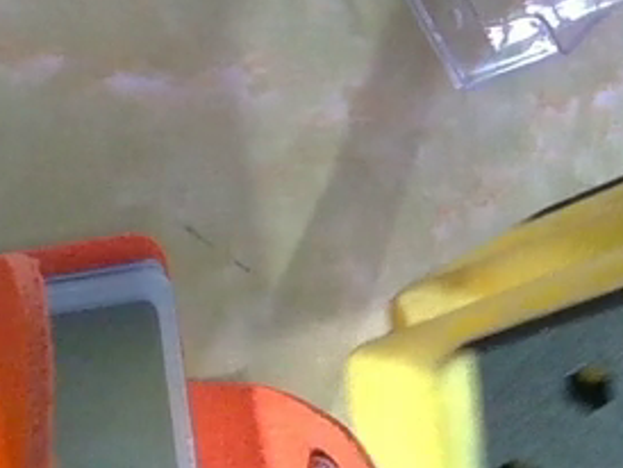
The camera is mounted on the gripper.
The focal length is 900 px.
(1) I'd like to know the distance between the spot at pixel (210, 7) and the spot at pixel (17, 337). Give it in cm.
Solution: 11.0 centimeters
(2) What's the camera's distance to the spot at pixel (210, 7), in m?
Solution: 0.190 meters
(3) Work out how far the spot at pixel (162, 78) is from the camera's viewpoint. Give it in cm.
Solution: 18.0 centimeters
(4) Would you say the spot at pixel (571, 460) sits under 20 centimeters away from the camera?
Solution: yes
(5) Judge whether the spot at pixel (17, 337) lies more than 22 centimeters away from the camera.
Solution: no
